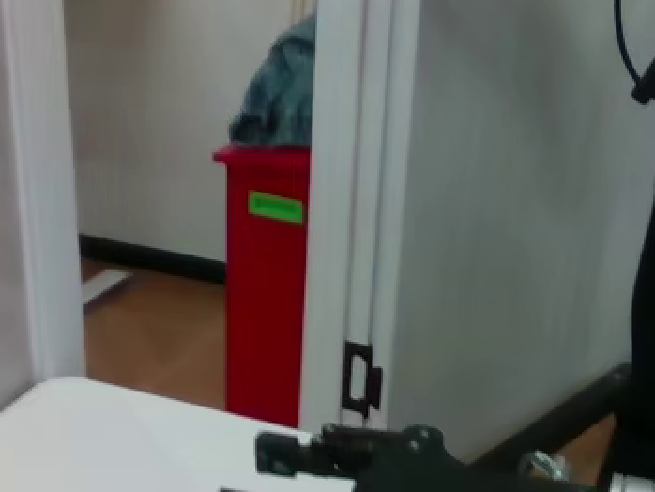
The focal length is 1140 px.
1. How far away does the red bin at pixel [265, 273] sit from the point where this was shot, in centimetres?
~175.8 centimetres
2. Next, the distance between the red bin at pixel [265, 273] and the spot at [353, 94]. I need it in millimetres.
~732 millimetres
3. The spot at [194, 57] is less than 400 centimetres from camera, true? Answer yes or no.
Yes
